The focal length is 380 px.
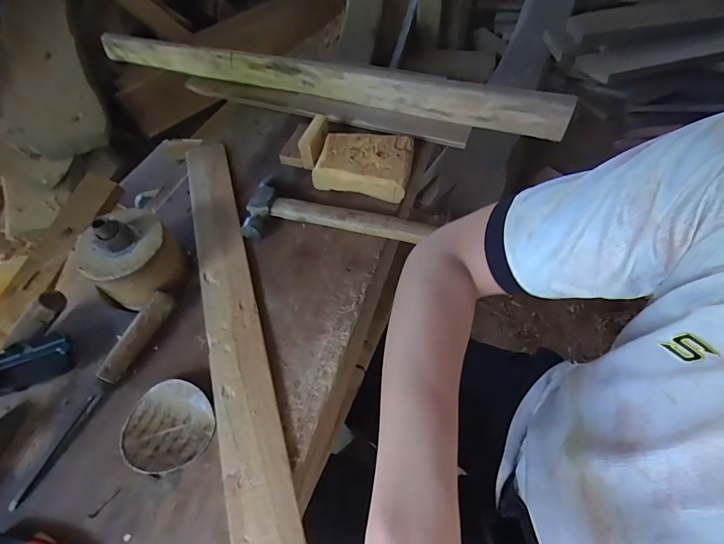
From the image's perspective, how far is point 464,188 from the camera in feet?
4.970

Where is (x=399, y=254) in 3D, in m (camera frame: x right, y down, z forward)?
(0.060, -0.028, 0.610)

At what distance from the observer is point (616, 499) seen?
28.0cm

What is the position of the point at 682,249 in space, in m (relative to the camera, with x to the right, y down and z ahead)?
(0.197, -0.014, 0.232)

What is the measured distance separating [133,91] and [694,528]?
1984 mm

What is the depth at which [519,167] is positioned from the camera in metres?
1.520

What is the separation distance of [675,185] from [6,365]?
2.128ft

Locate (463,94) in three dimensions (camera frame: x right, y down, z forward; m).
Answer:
(0.156, -0.274, 0.581)

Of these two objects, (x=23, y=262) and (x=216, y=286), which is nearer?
(x=216, y=286)

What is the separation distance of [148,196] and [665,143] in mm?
745

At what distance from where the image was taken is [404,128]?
0.605 metres

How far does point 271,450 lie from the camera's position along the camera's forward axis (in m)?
0.369

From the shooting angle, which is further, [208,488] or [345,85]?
[345,85]

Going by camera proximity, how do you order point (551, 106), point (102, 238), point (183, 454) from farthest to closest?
point (551, 106), point (102, 238), point (183, 454)

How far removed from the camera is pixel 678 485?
235 millimetres

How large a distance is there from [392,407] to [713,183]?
0.237 metres

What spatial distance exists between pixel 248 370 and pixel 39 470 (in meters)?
0.225

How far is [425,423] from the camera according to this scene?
0.844 feet

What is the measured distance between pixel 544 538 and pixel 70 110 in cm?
192.8

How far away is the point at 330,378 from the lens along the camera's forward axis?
415 mm

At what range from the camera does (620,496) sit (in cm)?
27.7

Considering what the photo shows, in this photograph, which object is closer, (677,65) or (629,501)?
(629,501)

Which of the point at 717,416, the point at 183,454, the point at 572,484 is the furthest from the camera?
the point at 183,454
